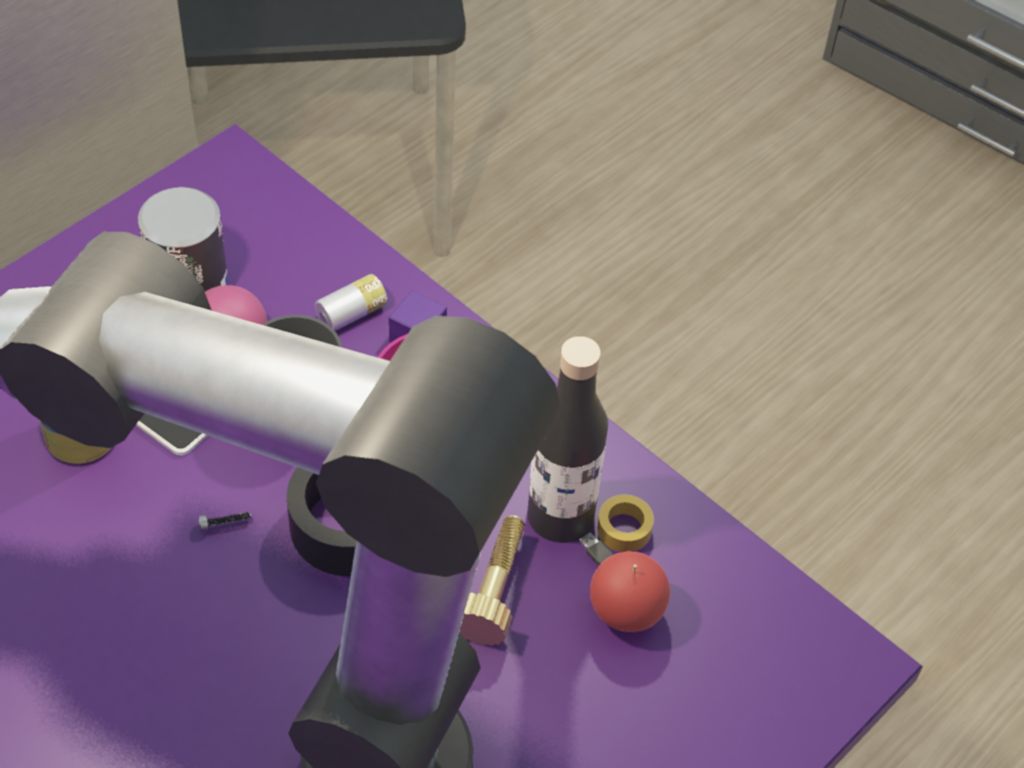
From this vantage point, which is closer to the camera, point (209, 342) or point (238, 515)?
point (209, 342)

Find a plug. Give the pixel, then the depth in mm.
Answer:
(596,549), 1527 mm

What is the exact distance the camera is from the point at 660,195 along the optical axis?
2934 mm

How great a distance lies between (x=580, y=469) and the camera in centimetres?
145.1

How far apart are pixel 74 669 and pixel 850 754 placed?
4.017 feet

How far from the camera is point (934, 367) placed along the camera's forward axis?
273.6cm

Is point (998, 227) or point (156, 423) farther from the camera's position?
point (998, 227)

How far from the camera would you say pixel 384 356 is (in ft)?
5.249

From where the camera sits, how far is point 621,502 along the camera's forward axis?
5.068 ft

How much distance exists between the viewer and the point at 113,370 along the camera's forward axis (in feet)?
3.792

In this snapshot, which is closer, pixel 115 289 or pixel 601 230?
pixel 115 289

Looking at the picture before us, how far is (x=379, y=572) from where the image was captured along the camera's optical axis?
3.548 ft

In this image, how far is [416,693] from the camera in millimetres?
1211

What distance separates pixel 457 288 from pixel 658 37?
705 millimetres

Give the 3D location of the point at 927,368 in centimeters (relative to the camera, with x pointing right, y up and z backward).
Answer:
(64.6, 2.4, -273.4)

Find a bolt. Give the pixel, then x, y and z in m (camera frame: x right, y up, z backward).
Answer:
[220, 520], at (-0.253, -0.118, -1.525)

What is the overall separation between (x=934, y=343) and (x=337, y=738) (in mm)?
1735

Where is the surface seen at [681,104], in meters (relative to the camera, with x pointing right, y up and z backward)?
(0.296, 0.489, -3.071)

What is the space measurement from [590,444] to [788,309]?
1425 mm
